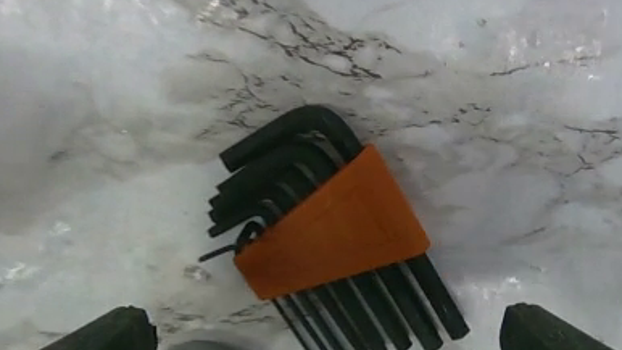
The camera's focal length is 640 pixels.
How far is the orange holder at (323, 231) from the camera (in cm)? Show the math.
Physical span ≈ 4.6 cm
Edges: (274, 297), (404, 192)
Apparent span = √((404 - 274)² + (297 - 192)²) = 167 px
Distance from the camera = focal length × physical span / apparent span = 640 × 4.6 / 167 = 17.6 cm
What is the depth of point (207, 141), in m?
0.169
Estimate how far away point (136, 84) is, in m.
0.165
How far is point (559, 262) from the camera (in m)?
0.177
